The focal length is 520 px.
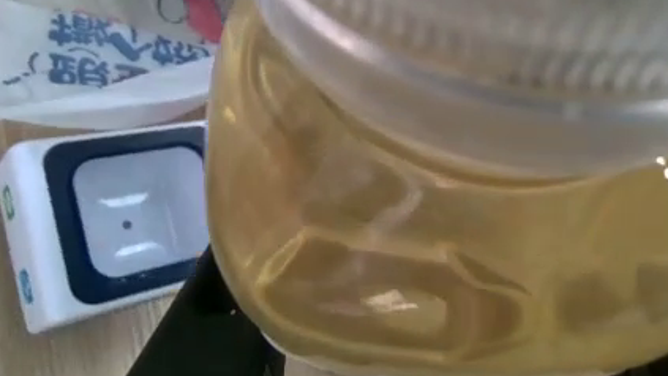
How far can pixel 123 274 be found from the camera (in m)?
0.264

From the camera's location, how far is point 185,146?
29.8 centimetres

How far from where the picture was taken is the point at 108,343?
25.9 cm

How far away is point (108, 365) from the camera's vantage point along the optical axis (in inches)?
10.10

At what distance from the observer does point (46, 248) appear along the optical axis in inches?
9.83

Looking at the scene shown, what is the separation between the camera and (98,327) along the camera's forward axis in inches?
10.17

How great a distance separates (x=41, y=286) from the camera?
0.245 m

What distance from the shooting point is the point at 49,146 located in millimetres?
262
